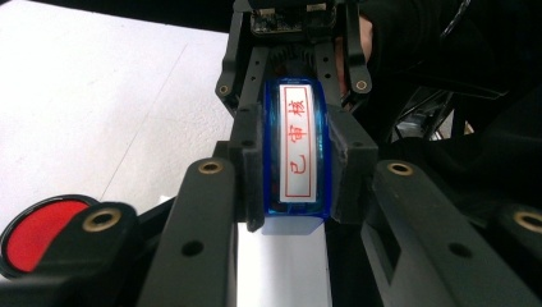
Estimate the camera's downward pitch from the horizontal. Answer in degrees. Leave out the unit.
46
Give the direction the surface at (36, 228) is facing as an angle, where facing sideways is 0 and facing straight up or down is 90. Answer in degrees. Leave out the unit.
88
